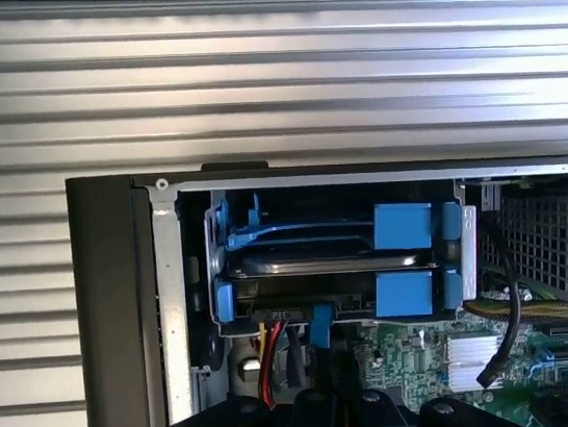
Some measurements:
how much farther pixel (39,297) is than pixel (136,341): 17.4 centimeters
3D dist pixel (384,354) to the disk seen at (328,267): 17.7 centimeters
the disk seen at (328,267) distance to camera: 19.3 centimeters
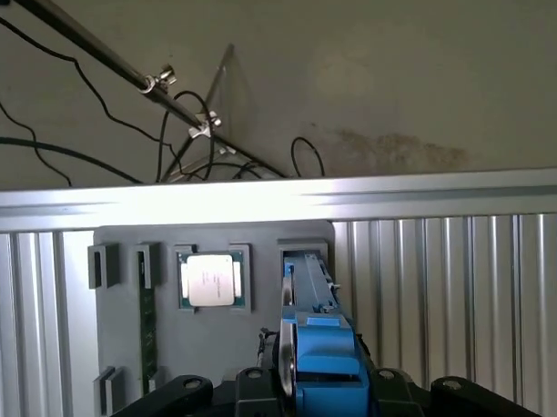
how much farther pixel (384,48) is than the disk seen at (319,348): 102.1 centimeters
3D dist the disk seen at (319,348) to pixel (521,134): 127.7 centimeters
pixel (44,16) distance to camera: 29.7 centimeters
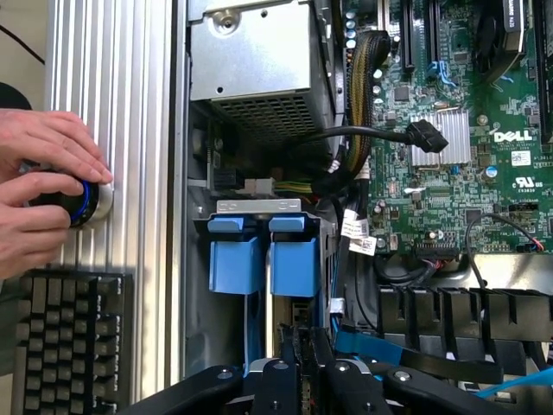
3D dist pixel (316,256) to the keyboard seen at (69,337): 30.4 centimeters
pixel (187,114) distance to camera: 17.6 centimeters
